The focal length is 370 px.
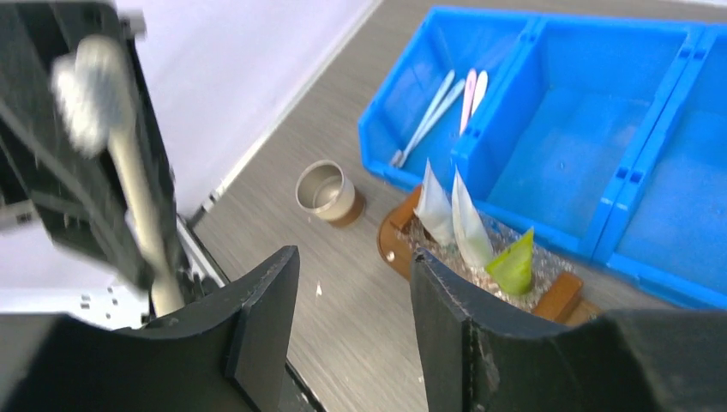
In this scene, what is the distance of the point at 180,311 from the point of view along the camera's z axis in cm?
8.4

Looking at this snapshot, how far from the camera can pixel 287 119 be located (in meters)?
0.74

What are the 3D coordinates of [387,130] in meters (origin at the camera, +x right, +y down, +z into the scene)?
(0.040, -0.114, 0.526)

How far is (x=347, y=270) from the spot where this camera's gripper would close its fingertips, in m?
0.40

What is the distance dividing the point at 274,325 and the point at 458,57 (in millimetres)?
558

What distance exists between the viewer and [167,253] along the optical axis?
0.14m

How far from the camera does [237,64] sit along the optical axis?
28.35 inches

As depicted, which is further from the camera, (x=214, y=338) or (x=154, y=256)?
(x=154, y=256)

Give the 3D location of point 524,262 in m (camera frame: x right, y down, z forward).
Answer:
(0.133, 0.041, 0.297)

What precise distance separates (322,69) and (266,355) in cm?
73.2

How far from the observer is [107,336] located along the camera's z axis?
0.136 ft

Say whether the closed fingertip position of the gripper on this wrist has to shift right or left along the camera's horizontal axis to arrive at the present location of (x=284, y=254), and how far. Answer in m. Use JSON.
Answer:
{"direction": "left", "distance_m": 0.024}

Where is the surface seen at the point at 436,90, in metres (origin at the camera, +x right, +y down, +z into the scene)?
(0.122, -0.189, 0.582)

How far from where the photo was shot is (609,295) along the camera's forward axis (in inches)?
15.23

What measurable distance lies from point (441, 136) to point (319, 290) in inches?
11.52

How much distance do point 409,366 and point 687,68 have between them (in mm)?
414

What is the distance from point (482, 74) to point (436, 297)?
540 mm

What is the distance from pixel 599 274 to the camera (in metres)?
0.40

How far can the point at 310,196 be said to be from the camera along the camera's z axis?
0.56 meters

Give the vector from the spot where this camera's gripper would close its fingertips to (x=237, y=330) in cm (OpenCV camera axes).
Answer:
(-2.2, 0.7, -7.3)

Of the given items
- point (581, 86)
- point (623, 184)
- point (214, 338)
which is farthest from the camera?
point (581, 86)

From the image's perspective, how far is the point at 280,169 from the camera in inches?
27.10

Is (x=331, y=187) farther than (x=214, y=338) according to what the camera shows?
Yes

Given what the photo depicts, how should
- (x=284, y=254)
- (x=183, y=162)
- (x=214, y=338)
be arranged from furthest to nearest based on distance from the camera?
(x=183, y=162), (x=284, y=254), (x=214, y=338)

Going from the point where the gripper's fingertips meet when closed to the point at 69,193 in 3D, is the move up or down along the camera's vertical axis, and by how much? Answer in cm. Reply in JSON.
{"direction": "up", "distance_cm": 2.5}

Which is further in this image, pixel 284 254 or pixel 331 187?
pixel 331 187

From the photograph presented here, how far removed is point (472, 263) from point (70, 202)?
12.31 inches
